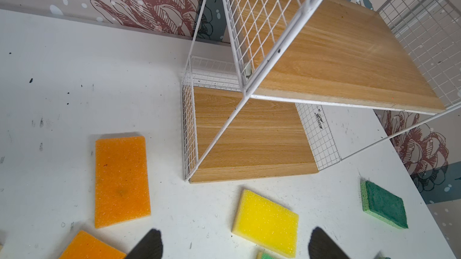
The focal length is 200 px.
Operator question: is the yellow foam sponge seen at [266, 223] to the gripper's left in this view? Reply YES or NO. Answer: NO
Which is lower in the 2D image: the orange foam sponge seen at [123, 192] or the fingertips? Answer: the fingertips
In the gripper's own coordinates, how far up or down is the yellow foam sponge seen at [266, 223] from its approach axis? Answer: 215 mm down
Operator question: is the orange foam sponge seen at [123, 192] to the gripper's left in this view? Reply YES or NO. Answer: YES
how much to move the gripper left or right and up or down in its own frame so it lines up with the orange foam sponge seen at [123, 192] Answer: 155 mm left and 125 mm down
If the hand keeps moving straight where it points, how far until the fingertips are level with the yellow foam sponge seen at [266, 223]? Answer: about 175 mm
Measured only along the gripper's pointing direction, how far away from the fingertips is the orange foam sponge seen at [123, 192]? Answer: about 154 mm
